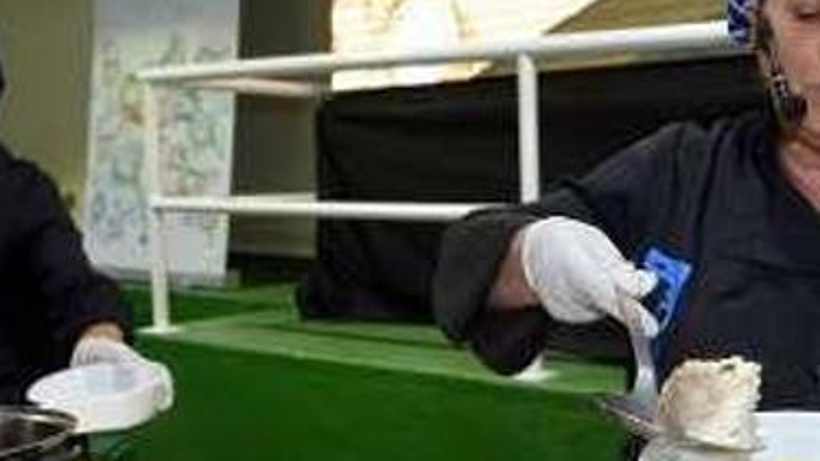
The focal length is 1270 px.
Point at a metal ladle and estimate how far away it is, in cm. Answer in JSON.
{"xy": [650, 396], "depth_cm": 107.8}
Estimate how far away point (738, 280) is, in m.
1.20
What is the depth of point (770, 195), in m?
1.22
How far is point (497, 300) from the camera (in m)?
1.29
